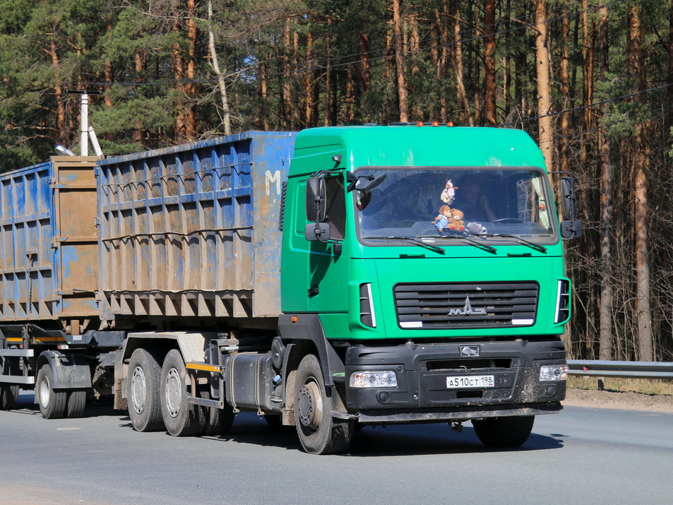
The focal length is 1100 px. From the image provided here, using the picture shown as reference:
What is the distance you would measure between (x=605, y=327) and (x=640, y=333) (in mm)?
2328

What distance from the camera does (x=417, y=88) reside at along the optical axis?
3705cm

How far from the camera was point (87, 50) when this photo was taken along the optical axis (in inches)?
1740

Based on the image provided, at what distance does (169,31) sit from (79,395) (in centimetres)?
2472

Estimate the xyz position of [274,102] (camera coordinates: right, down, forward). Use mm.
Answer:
(-2379, -5731, 42157)

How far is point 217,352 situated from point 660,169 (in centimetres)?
2700

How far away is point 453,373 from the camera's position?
10.5 metres

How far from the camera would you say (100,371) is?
16459 mm

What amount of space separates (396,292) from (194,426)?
446cm

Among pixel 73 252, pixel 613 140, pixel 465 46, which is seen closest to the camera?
pixel 73 252

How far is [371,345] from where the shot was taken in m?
10.5

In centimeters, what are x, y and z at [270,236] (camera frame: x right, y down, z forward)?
(-73, -18, 1224)

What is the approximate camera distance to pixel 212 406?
42.6 feet

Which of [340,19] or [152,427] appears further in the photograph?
[340,19]

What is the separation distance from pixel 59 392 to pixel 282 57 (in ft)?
87.8

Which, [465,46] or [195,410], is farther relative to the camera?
[465,46]

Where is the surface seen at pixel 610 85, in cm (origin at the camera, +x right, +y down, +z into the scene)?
(767, -469, 3097)

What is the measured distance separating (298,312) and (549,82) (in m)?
20.0

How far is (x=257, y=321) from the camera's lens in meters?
12.6

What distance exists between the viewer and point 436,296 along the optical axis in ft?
34.4

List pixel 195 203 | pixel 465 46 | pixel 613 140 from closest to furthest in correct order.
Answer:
pixel 195 203
pixel 613 140
pixel 465 46

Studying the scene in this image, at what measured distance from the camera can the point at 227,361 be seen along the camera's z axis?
42.0 feet

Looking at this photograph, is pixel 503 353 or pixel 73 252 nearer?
pixel 503 353
